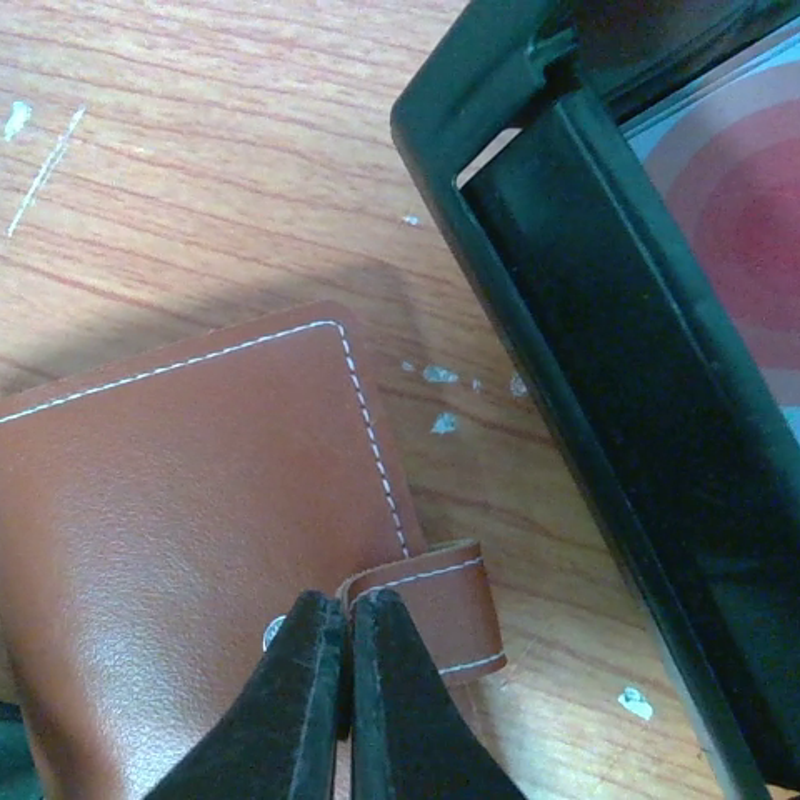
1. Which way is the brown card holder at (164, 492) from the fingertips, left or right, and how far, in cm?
left by 3.5
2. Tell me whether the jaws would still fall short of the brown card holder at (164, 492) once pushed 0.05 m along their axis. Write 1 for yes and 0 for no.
0
